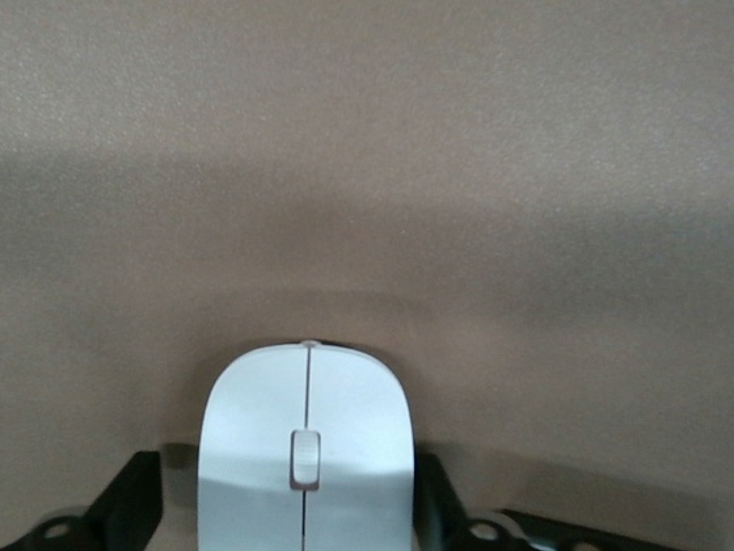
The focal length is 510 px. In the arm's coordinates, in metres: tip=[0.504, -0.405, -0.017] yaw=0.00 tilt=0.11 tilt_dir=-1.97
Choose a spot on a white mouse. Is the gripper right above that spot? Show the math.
White mouse: at (306, 475)
Going straight down, the gripper lands at: (286, 494)
Offset right in the picture ≈ 0.009 m
Offset up in the picture ≈ 0.024 m
Picture right, in the arm's axes = (cos(yaw), sin(yaw)) = (cos(0.00), sin(0.00)) = (1.000, 0.000)
Picture up, in the arm's axes = (-sin(yaw), cos(yaw)) = (0.000, 1.000)
Move = offset right × picture right + offset up × picture up = 0.009 × (1.000, 0.000) + 0.024 × (0.000, 1.000) = (0.009, 0.024) m
Target = tip + move = (0.504, -0.405) + (0.009, 0.024) = (0.513, -0.381) m
Length of the move = √(0.009² + 0.024²) = 0.026 m
Lined up (within 0.02 m)? 0.026 ≥ 0.02, so no
